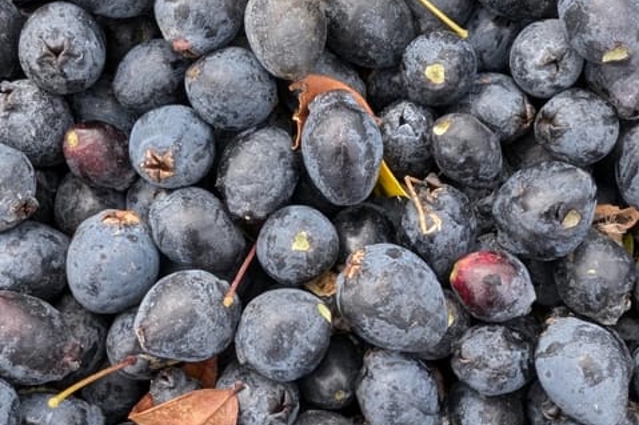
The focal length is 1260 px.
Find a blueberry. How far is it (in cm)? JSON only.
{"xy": [342, 148], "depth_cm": 14.7}
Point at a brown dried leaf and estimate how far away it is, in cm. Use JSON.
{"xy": [192, 421], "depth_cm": 15.0}
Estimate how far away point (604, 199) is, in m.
0.163
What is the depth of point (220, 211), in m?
0.154
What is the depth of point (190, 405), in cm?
15.0
